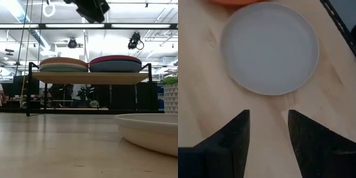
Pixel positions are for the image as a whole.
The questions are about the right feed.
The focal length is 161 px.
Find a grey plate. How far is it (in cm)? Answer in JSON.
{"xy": [270, 47], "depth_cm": 32.5}
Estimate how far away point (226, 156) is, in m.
0.052
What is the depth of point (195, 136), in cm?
27.8
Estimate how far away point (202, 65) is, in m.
0.307
